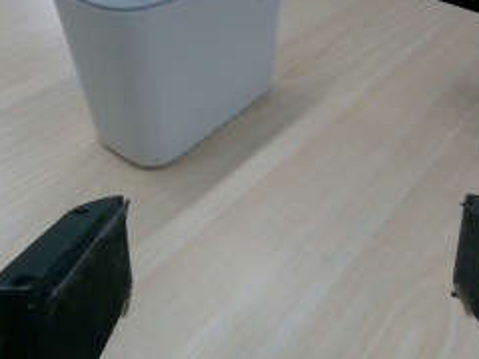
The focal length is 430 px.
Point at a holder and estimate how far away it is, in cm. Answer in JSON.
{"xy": [170, 48], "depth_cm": 23.7}
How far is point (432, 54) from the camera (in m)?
0.430
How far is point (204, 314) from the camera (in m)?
0.219
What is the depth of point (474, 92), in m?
0.383
